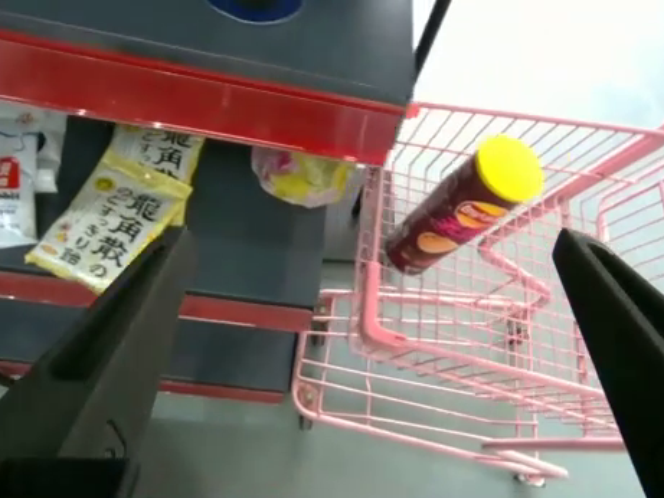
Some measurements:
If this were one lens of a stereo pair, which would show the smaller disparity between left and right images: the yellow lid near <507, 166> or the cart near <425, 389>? the cart
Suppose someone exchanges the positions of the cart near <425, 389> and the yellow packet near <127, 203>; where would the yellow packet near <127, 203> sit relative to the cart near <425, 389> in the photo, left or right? right
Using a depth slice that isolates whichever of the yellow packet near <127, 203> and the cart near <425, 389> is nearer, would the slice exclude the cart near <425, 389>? yes
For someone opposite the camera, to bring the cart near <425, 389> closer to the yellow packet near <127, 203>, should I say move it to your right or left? right
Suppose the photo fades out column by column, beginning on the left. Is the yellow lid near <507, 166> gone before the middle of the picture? no
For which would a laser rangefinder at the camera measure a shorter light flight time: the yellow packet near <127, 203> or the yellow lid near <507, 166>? the yellow lid
